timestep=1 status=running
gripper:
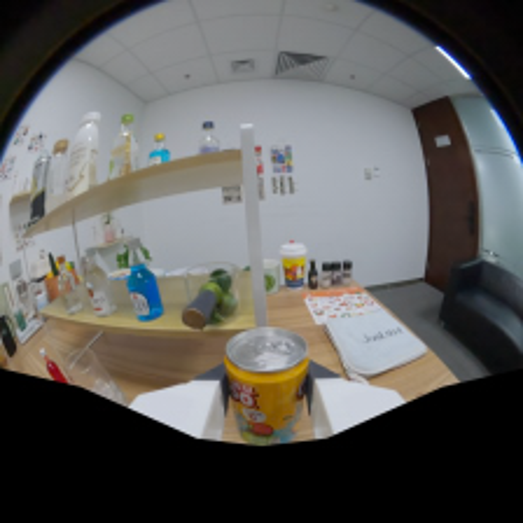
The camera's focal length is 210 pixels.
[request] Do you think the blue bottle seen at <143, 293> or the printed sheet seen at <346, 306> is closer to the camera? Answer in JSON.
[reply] {"result": "blue bottle"}
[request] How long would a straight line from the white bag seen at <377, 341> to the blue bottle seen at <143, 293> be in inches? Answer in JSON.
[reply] {"result_in": 16.0}
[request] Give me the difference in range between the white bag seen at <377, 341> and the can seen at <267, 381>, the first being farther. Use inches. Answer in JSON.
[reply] {"result_in": 9.8}
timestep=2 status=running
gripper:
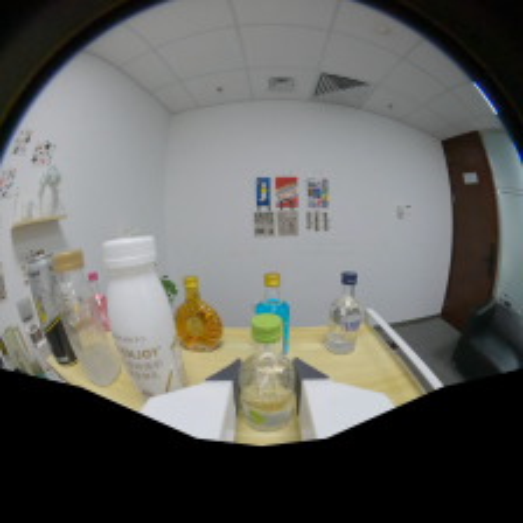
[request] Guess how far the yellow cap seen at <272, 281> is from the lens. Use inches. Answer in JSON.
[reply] {"result_in": 8.5}
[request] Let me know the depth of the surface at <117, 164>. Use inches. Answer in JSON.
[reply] {"result_in": 42.4}
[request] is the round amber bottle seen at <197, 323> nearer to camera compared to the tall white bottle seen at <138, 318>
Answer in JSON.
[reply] {"result": false}
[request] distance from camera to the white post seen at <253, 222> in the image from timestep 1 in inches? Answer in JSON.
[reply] {"result_in": 6.6}
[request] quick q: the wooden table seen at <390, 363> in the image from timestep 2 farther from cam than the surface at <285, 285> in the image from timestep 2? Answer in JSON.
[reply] {"result": false}
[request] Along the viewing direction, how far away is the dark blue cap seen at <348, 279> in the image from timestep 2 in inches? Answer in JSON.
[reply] {"result_in": 8.3}
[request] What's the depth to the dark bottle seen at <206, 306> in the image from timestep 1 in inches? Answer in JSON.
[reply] {"result_in": 6.3}
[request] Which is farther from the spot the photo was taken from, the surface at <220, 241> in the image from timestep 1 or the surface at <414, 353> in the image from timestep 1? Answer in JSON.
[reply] {"result": "surface at <220, 241> in the image from timestep 1"}
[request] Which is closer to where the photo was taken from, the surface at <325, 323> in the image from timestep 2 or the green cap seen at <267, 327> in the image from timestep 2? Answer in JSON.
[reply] {"result": "green cap seen at <267, 327> in the image from timestep 2"}
